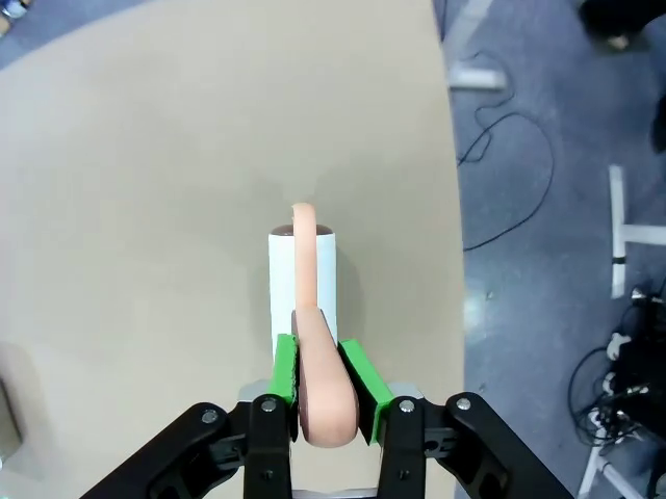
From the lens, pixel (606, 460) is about 111.5 centimeters away.
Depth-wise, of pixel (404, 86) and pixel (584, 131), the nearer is pixel (404, 86).
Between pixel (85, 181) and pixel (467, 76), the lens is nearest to pixel (85, 181).
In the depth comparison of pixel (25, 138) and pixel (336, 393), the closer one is pixel (336, 393).
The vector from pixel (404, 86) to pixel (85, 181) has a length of 29.5 centimeters.
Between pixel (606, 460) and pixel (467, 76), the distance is 159.3 centimeters.
